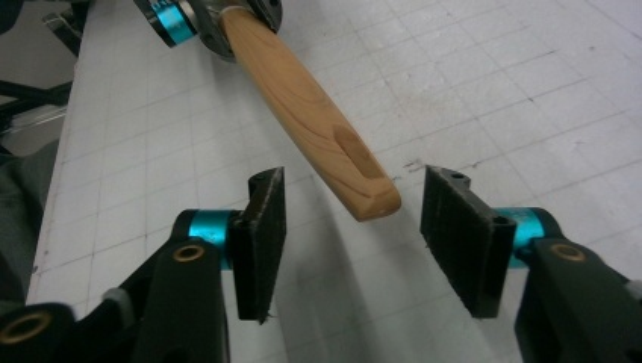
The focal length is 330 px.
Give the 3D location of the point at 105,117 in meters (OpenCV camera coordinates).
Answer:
(-0.119, -0.035, 0.180)

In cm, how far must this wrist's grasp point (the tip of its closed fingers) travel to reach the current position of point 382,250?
2.1

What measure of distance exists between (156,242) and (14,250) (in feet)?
0.586

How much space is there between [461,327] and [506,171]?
58 millimetres

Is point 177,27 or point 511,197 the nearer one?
point 511,197

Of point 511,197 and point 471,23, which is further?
point 471,23

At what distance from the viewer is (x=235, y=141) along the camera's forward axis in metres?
0.152

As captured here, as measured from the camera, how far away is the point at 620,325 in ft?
0.154

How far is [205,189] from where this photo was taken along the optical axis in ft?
0.461

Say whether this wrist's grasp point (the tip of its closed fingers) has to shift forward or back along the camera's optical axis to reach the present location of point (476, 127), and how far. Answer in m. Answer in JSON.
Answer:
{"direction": "forward", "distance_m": 0.019}

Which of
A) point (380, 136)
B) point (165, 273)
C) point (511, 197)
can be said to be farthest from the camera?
point (380, 136)

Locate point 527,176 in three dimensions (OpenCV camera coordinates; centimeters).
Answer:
(7.3, -0.2, 11.6)

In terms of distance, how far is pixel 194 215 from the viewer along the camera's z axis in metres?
0.079

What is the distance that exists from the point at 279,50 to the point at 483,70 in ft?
0.296

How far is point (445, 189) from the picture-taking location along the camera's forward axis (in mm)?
81

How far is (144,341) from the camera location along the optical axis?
4.6cm

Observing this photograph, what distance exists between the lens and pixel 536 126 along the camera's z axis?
0.126m

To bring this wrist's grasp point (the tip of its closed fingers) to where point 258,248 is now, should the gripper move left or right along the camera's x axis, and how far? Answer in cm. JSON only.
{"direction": "left", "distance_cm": 2.2}

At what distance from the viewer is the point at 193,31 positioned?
141mm

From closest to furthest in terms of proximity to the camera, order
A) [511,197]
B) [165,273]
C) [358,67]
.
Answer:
1. [165,273]
2. [511,197]
3. [358,67]

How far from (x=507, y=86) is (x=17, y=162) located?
0.385m

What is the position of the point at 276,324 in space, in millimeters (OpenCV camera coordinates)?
(-15, 47, 107)

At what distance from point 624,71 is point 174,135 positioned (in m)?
0.197

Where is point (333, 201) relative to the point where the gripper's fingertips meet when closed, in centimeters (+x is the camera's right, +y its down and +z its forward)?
(-0.4, 0.2, 1.4)

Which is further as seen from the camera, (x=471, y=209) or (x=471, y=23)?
(x=471, y=23)

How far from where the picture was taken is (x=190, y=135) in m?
0.160

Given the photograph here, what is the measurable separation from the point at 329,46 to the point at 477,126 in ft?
0.288
